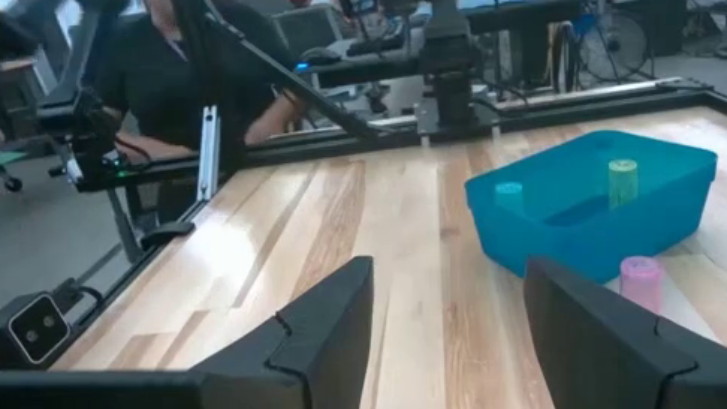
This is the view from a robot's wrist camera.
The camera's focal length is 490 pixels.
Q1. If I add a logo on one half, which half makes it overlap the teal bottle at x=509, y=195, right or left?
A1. right

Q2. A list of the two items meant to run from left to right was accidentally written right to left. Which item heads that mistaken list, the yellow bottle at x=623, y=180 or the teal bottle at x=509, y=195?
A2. the yellow bottle

